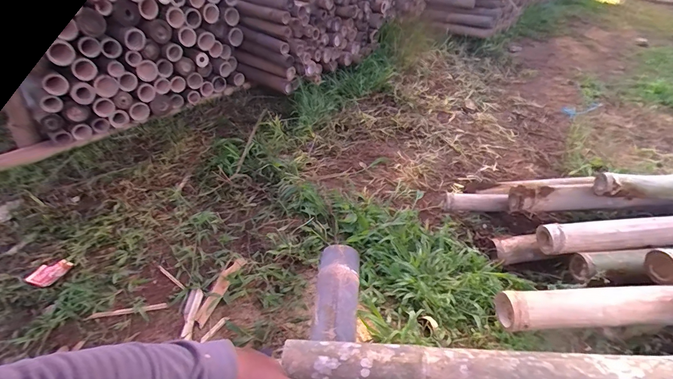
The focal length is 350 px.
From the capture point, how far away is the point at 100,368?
1.161 feet

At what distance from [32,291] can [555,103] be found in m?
2.690

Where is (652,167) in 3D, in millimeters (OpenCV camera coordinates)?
(1455, -103, 1621)

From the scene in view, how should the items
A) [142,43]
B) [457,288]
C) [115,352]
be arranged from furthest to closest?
[142,43] > [457,288] > [115,352]

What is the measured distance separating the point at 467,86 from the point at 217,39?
1.599 metres

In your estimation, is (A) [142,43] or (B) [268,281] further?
(A) [142,43]

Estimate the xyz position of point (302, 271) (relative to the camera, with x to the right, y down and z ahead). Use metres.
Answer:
(-0.099, 0.239, 1.029)

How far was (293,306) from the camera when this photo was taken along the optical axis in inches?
36.97

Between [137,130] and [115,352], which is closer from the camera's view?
[115,352]

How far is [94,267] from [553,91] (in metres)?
2.760

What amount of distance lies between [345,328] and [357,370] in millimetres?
123

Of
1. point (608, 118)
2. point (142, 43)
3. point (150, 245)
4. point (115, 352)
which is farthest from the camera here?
point (608, 118)

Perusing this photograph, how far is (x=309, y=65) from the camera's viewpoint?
1865mm

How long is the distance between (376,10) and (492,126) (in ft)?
3.642

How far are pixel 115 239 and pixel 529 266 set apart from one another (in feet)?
4.056

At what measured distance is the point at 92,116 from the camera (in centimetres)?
133.5

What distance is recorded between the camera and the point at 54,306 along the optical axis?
86.4cm

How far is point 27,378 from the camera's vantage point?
31.3 centimetres

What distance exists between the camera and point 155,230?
3.558 feet

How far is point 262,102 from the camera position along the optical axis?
1.831 m

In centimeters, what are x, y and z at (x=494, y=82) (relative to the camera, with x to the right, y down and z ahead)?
(111.9, -75.5, 249.0)

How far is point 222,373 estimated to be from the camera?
448 mm

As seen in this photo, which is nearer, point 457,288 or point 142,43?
point 457,288
